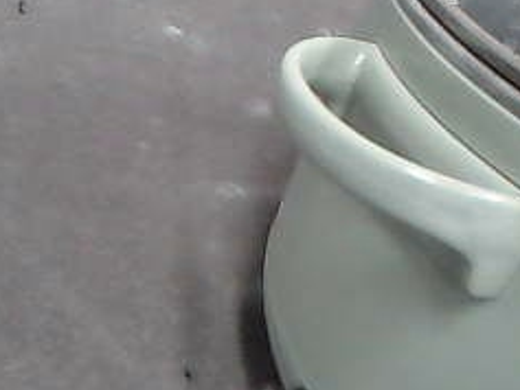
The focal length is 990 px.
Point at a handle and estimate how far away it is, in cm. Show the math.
Pixel: (455, 202)
Endpoints: (288, 51), (515, 267)
Size in the image = sqrt((515 - 288)**2 + (267 - 51)**2) = 313 px
Actual size ~ 6.9 cm
Depth = focal length * actual size / size in the image = 990 * 6.9 / 313 = 21.8 cm
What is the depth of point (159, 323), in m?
0.33
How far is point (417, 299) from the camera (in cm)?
23.4
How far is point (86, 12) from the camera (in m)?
0.51
